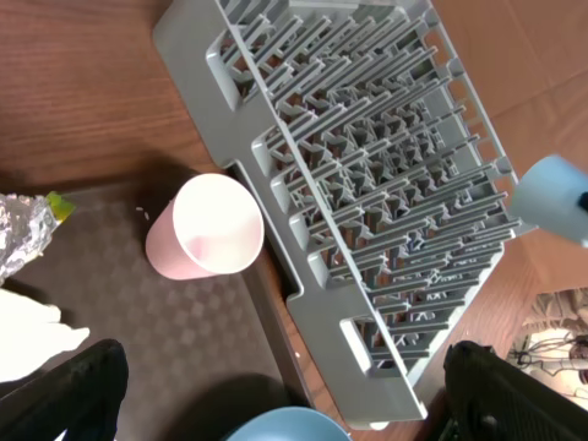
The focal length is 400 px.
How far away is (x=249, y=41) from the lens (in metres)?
0.41

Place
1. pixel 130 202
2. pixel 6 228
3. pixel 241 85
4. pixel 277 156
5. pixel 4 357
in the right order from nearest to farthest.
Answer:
1. pixel 4 357
2. pixel 6 228
3. pixel 130 202
4. pixel 277 156
5. pixel 241 85

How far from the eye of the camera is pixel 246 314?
15.06 inches

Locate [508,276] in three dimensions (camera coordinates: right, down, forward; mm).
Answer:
(427, 111, 792)

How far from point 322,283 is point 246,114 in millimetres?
174

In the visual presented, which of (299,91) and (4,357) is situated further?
(299,91)

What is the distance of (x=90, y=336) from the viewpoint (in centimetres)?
29.2

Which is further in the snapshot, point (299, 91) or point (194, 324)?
point (299, 91)

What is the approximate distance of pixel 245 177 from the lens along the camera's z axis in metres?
0.39

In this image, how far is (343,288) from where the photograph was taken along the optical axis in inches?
14.35

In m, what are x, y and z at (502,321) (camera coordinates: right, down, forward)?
(0.376, 0.182, 0.717)

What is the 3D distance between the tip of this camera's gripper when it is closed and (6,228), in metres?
0.25

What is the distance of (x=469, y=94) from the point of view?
681 millimetres

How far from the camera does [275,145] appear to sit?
36.5cm

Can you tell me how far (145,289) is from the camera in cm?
32.8

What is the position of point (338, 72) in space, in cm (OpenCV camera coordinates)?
(5.9, -19.8, 53.4)

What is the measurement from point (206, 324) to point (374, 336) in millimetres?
159

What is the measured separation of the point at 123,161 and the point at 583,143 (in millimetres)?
808

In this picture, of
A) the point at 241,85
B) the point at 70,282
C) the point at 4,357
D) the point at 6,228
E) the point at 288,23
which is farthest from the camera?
the point at 288,23

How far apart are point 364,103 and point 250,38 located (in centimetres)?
16.2

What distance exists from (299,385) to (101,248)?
22.1cm

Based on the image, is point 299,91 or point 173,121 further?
point 299,91

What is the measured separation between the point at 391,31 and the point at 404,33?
2.8 centimetres

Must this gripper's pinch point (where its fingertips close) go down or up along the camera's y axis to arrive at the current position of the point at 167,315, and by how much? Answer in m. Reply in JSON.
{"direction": "down", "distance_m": 0.046}

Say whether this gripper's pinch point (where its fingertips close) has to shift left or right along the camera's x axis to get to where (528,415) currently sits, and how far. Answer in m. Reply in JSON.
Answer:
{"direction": "right", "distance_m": 0.042}

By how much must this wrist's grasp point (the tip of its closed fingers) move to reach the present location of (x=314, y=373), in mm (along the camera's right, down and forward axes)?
(23, 127, 325)

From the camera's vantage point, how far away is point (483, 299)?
0.69 m
